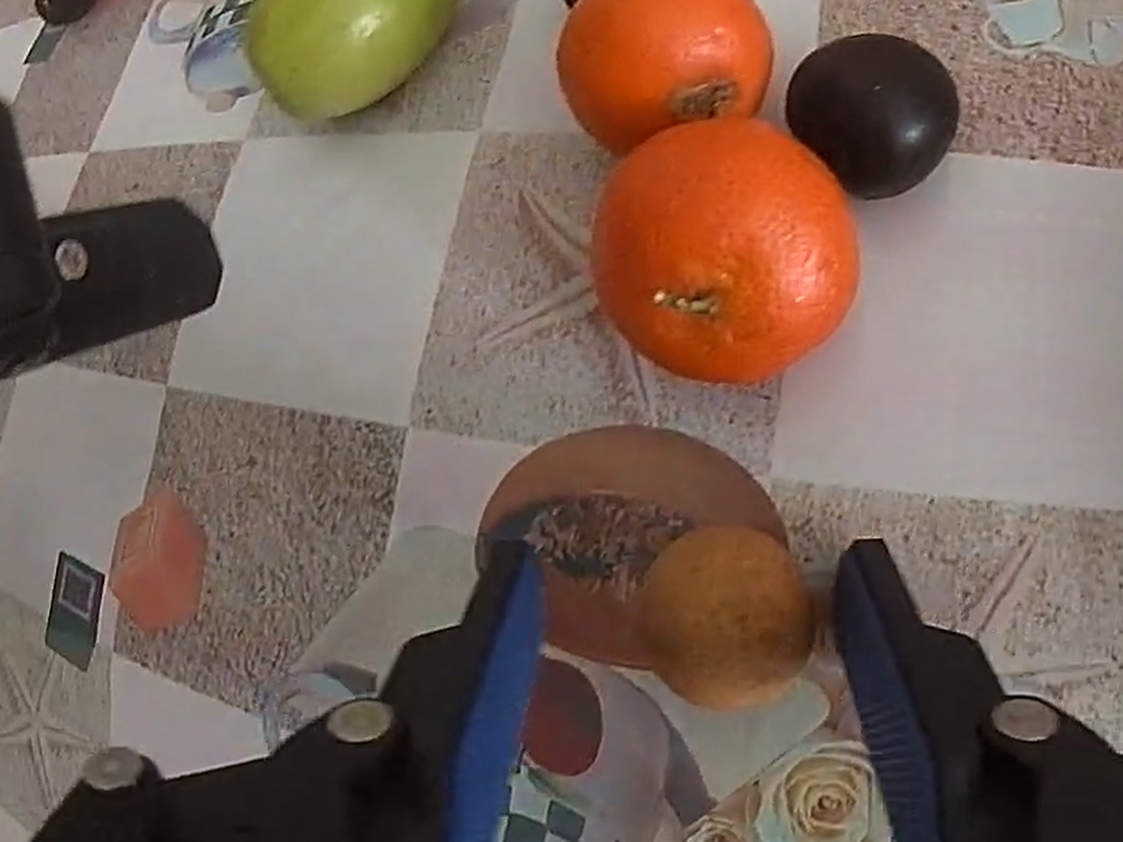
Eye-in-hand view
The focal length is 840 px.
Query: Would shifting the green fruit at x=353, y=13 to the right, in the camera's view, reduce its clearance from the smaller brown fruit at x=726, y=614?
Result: yes
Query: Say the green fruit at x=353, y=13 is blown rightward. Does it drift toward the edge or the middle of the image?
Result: the middle
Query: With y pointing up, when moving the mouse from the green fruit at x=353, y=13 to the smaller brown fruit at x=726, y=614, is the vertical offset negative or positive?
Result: negative
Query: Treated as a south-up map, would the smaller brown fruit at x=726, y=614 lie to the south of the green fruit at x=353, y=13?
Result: no
